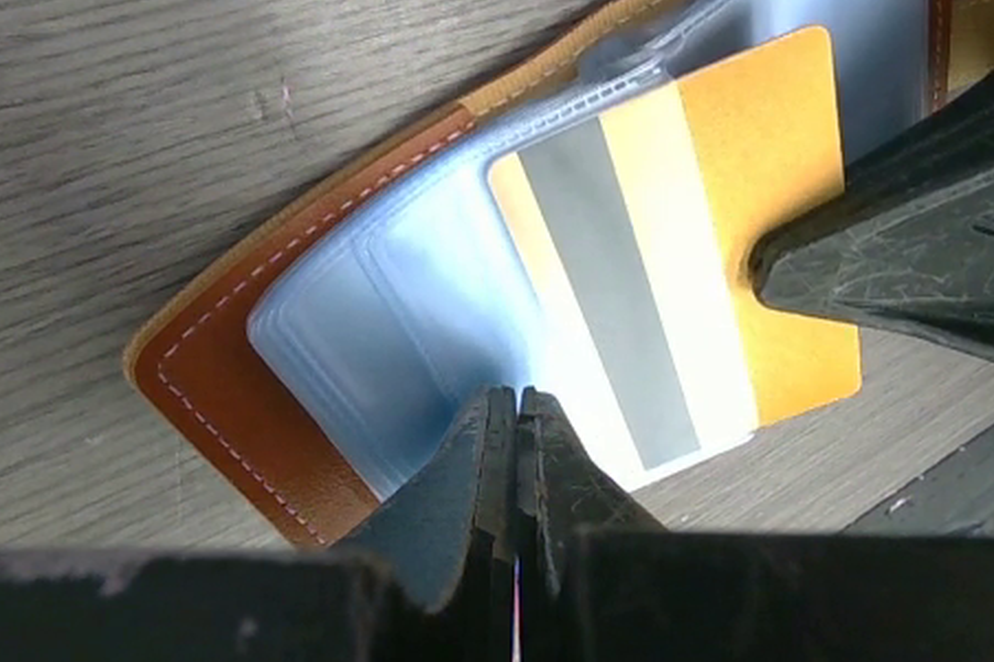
Operator: Give me the side offset to the brown cover near column 192, row 363, measured from the fingertips.
[1] left: 4.3 cm
[2] right: 4.3 cm
Robot: [1]
